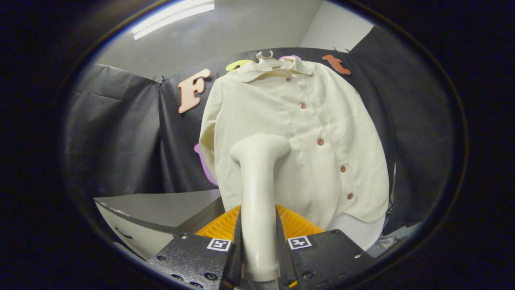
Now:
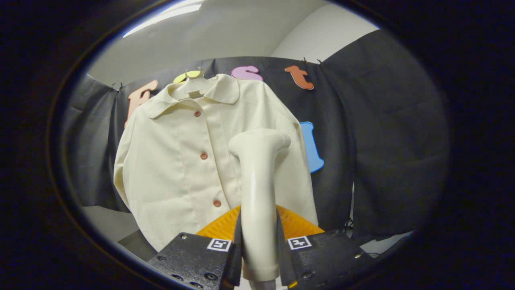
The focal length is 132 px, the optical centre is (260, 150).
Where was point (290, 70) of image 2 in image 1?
[327, 58]
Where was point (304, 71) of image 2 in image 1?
[338, 58]
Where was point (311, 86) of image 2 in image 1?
[348, 71]
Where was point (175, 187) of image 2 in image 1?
[284, 132]
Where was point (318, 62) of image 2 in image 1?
[347, 51]
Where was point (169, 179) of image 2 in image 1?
[277, 126]
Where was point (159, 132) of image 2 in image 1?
[257, 92]
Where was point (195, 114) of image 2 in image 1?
[287, 80]
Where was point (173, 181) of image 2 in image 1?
[281, 127]
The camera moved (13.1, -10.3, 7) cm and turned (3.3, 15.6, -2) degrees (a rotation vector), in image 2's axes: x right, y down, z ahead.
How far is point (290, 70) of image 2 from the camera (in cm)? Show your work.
Same point in image 1: (327, 58)
Lens distortion: too large to triangulate
Depth ≈ 80.8 cm
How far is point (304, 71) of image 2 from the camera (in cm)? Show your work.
Same point in image 1: (338, 58)
Lens distortion: too large to triangulate
Depth ≈ 85.3 cm
